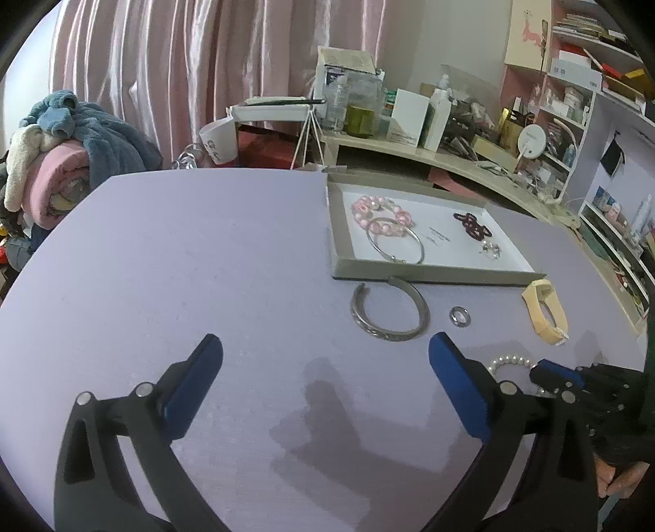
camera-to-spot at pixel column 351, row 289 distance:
22.9 cm
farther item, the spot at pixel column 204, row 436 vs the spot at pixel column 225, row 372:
the spot at pixel column 225, row 372
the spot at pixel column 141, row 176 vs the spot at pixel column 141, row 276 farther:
the spot at pixel column 141, row 176
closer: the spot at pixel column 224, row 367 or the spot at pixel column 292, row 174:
the spot at pixel column 224, row 367
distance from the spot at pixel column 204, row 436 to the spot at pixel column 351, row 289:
17.2 cm
